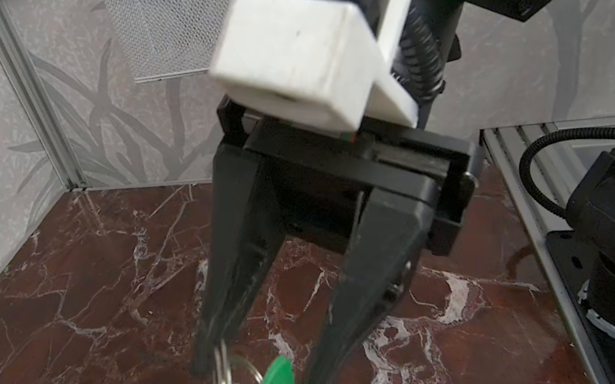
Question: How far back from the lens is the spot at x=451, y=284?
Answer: Estimated at 50.6 cm.

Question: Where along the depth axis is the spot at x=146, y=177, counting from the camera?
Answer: Depth: 81.3 cm.

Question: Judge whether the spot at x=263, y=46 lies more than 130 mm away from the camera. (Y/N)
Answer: N

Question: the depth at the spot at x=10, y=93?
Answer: That's 67.3 cm.

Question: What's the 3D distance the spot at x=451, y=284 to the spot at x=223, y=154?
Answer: About 39.6 cm.

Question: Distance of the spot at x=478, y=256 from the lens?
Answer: The camera is 53.1 cm from the spot at x=478, y=256.

